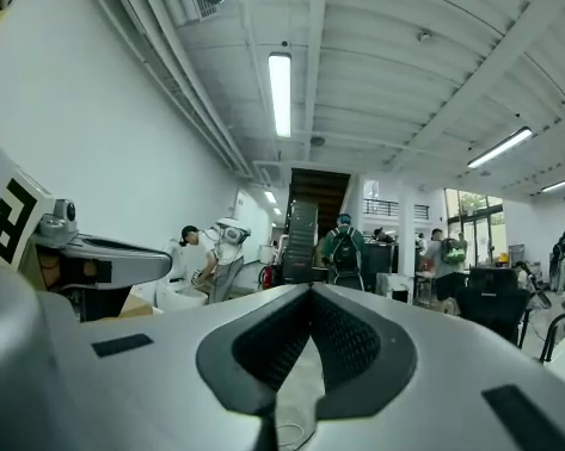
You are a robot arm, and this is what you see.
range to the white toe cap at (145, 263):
not in frame
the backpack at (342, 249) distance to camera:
6.1 feet
